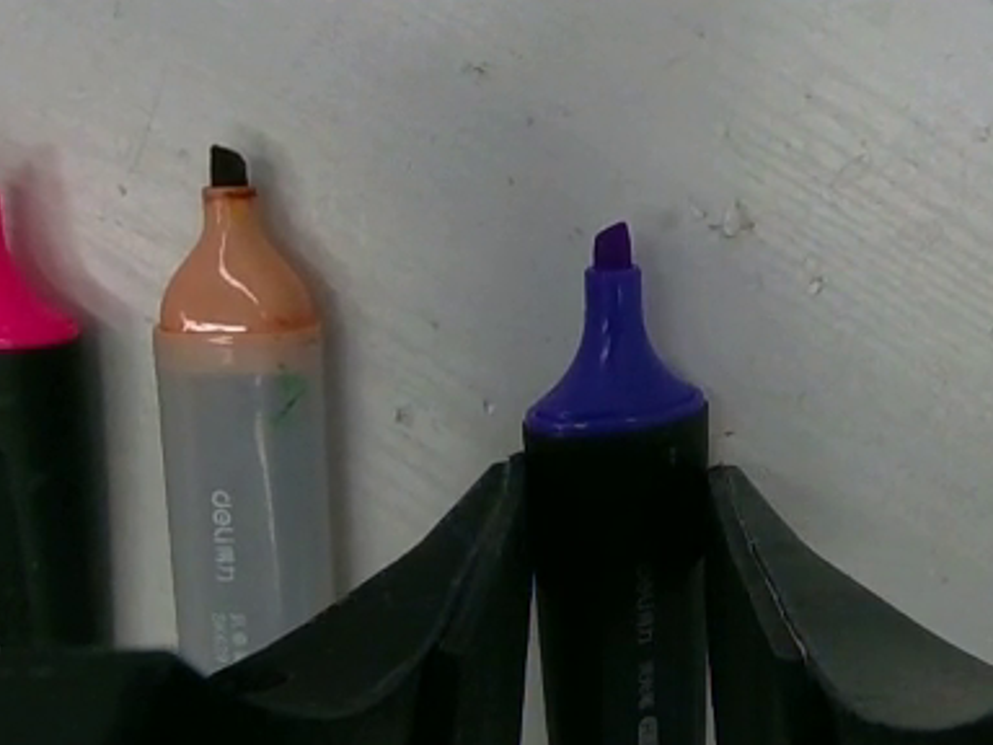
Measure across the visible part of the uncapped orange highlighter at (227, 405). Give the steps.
Real span ≈ 2.3 cm
Edges: (161, 411), (323, 398)
Span in the image = √((323 − 161)² + (411 − 398)²) = 163 px
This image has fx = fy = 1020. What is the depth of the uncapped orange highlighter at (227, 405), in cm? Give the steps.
Depth = focal length × real span / span in the image = 1020 × 2.3 / 163 = 14.4 cm
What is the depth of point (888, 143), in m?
0.147
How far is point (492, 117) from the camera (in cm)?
14.6
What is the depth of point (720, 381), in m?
0.153
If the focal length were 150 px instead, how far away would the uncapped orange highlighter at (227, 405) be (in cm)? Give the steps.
Depth = focal length × real span / span in the image = 150 × 2.3 / 163 = 2.1 cm
